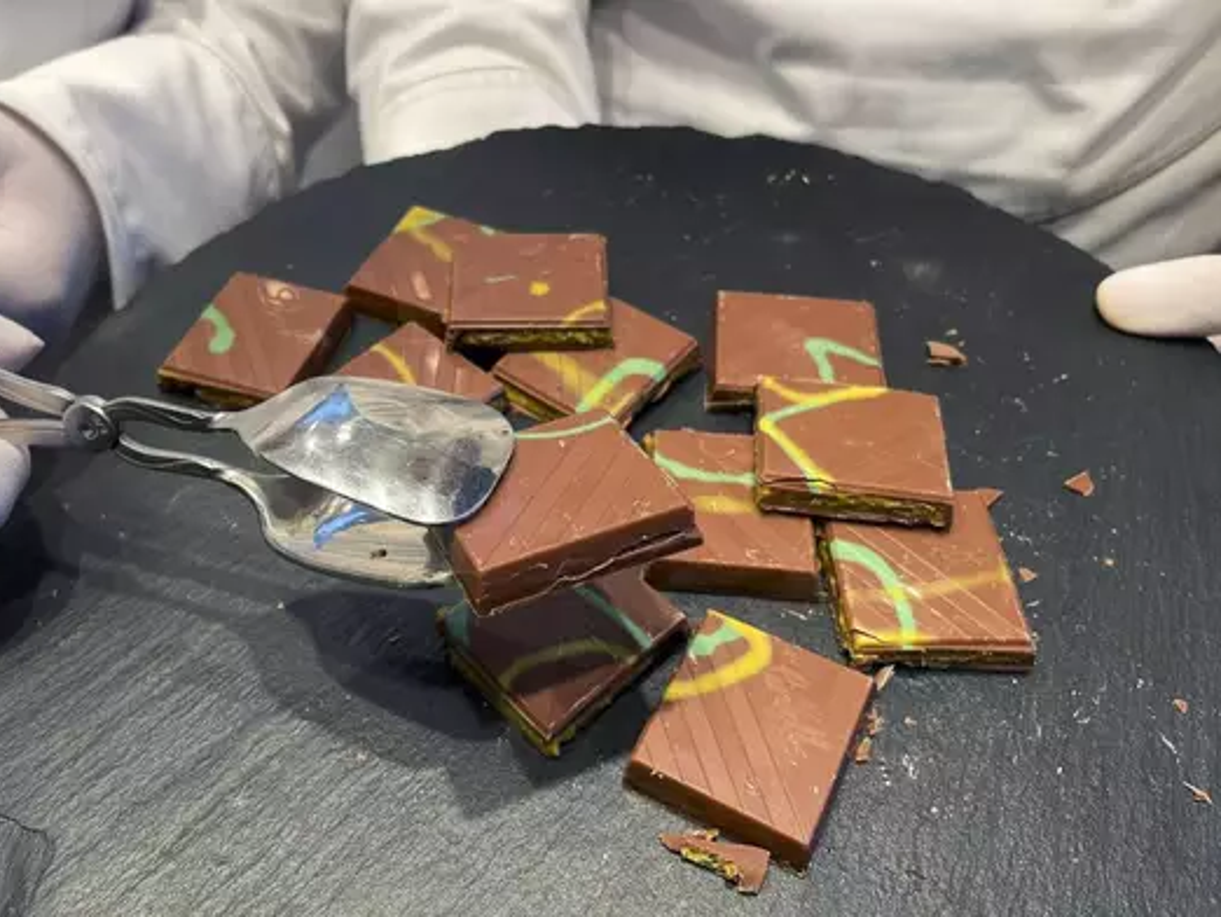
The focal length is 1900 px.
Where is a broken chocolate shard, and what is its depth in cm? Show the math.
Pixel: (723, 857)
Endpoints: (660, 836), (763, 873)
Span in pixels = √((763 - 660)² + (873 - 836)²) = 109 px
Actual span ≈ 2.4 cm
Depth = focal length × actual span / span in pixels = 1900 × 2.4 / 109 = 41.8 cm
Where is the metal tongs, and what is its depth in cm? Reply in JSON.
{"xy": [305, 433], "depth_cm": 44.3}
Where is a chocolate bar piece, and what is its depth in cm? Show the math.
Pixel: (562, 651)
Endpoints: (468, 679), (686, 618)
Span in pixels = √((686 - 468)² + (679 - 618)²) = 226 px
Actual span ≈ 5.3 cm
Depth = focal length × actual span / span in pixels = 1900 × 5.3 / 226 = 44.6 cm
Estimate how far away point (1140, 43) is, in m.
0.544
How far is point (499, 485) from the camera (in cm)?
42.1
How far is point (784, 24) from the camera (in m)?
0.574
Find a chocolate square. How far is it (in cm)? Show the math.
Pixel: (752, 738)
Endpoints: (730, 836), (773, 637)
Span in pixels = √((773 - 730)² + (836 - 637)²) = 204 px
Actual span ≈ 4.6 cm
Depth = focal length × actual span / span in pixels = 1900 × 4.6 / 204 = 42.8 cm
